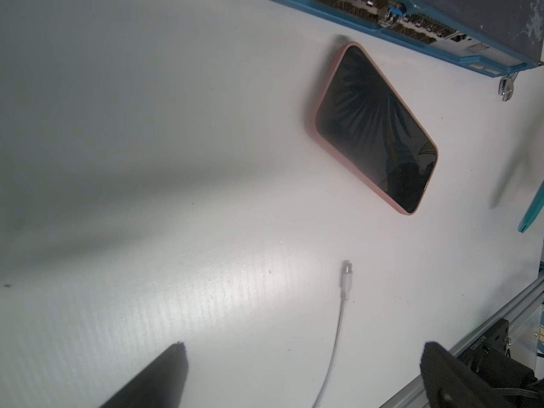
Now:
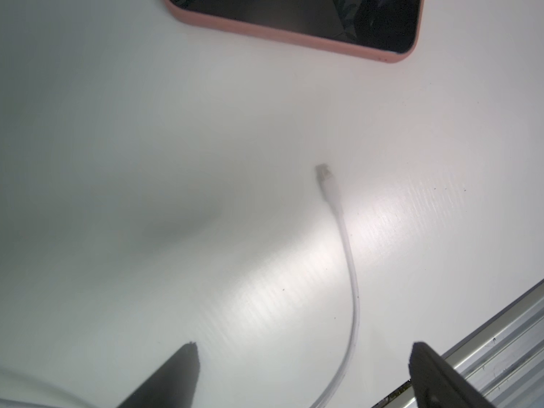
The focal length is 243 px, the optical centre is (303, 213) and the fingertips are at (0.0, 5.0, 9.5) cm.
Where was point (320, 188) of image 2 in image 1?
[341, 276]
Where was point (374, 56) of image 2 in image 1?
[396, 208]
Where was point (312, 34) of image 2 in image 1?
[374, 184]
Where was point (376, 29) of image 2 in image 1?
[403, 194]
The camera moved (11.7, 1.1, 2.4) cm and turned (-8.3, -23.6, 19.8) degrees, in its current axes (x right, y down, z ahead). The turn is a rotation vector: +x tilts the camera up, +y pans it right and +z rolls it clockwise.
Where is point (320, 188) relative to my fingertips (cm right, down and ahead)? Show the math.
In image 1: (341, 276)
Lens distortion: small
With the camera's turn undone = (341, 276) rotated by (8.3, 23.6, -19.8) degrees = (471, 210)
Parallax in x = 471 − 320 = 151 px
Pixels from centre = 471 − 303 = 168 px
Depth = (focal length × move right − pixels from centre × move ahead) ÷ parallax = (243 × 11.7 − 168 × 2.4) ÷ 151 = (2843.1 − 403.2) ÷ 151 = 2439.9 ÷ 151 = 16.2 cm
Right of the camera = (x − centre x) × depth ÷ focal length = (320 − 303) × 16.2 ÷ 243 = 1.1 cm
Down from the camera = (y − centre y) × depth ÷ focal length = (188 − 213) × 16.2 ÷ 243 = -1.7 cm
From the fingertips = (right, down, depth) − fingertips = (1.1, -1.7, 16.2) − (0.0, 5.0, 9.5) = (1.1, -6.7, 6.7) cm
Between the fingers? no
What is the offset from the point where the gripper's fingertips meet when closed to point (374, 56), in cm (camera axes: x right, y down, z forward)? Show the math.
In image 1: (396, 208)
Lens distortion: small
With the camera's turn undone = (396, 208) rotated by (8.3, 23.6, -19.8) degrees = (527, 102)
Parallax in x = 527 − 374 = 153 px
Pixels from centre = 527 − 303 = 224 px
Depth = (focal length × move right − pixels from centre × move ahead) ÷ parallax = (243 × 11.7 − 224 × 2.4) ÷ 153 = (2843.1 − 537.6) ÷ 153 = 2305.5 ÷ 153 = 15.1 cm
Right of the camera ≈ 4.4 cm
Down from the camera ≈ -9.2 cm
From the fingertips = (right, down, depth) − fingertips = (4.4, -9.2, 15.1) − (0.0, 5.0, 9.5) = (4.4, -14.2, 5.6) cm
Between the fingers? no
